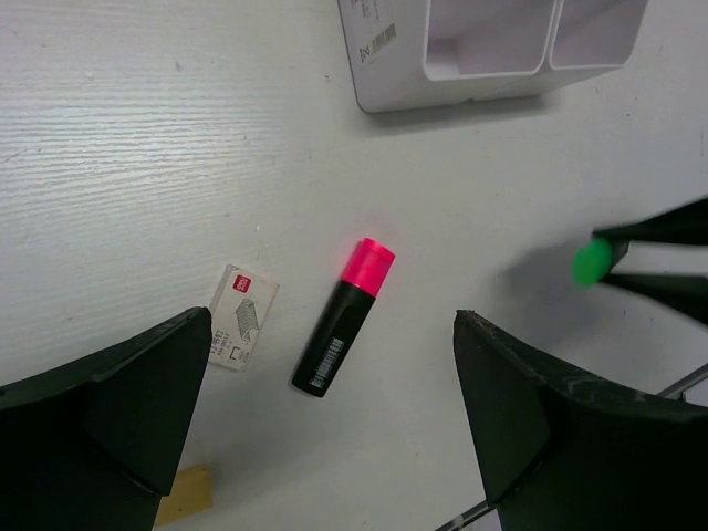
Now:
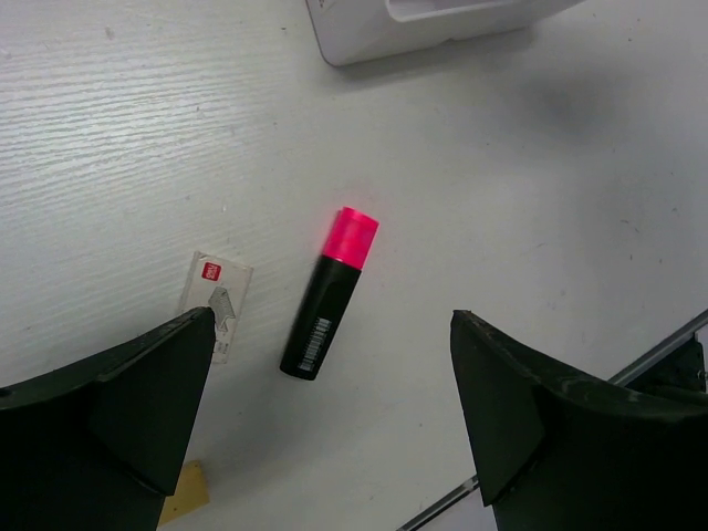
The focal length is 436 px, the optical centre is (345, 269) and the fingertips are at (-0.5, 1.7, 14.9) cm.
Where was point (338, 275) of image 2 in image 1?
[354, 300]
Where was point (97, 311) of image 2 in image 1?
[133, 310]
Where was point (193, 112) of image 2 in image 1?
[240, 140]
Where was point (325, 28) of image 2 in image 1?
[363, 79]
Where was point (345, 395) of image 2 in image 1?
[350, 415]
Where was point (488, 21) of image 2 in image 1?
[505, 88]
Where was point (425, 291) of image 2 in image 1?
[432, 324]
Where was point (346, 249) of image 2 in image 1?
[364, 276]
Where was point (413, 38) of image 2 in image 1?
[439, 95]
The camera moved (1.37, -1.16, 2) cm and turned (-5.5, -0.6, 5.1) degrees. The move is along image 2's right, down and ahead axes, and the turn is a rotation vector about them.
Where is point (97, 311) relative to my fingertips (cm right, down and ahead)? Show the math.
In image 1: (133, 310)
Lens distortion: small
With the camera's turn undone = (133, 310) rotated by (5.5, 0.6, -5.1) degrees = (143, 286)
Shift in x = 143 - 97 = 46 px
Pixels from centre = 143 - 345 = -202 px
Depth = (focal length · move right - pixels from centre · move ahead) / shift = (436 · 1.37 - (-202) · 2) / 46 = (597.32 - (-404)) / 46 = 1001.32 / 46 = 21.8 cm
Right of the camera ≈ -12.6 cm
Down from the camera ≈ 2.1 cm
Offset = (right, down, depth) - fingertips = (-12.6, 2.1, 21.8) - (-0.5, 1.7, 14.9) = (-12.1, 0.4, 6.9) cm
Between the fingers? no
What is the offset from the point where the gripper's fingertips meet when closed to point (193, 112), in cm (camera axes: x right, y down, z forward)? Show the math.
In image 1: (240, 140)
Lens distortion: small
With the camera's turn undone = (240, 140) rotated by (5.5, 0.6, -5.1) degrees = (228, 104)
Shift in x = 228 - 193 = 35 px
Pixels from centre = 228 - 345 = -117 px
Depth = (focal length · move right - pixels from centre · move ahead) / shift = (436 · 1.37 - (-117) · 2) / 35 = (597.32 - (-234)) / 35 = 831.32 / 35 = 23.8 cm
Right of the camera ≈ -8.4 cm
Down from the camera ≈ -8.6 cm
Offset = (right, down, depth) - fingertips = (-8.4, -8.6, 23.8) - (-0.5, 1.7, 14.9) = (-7.9, -10.3, 8.9) cm
Between the fingers? no
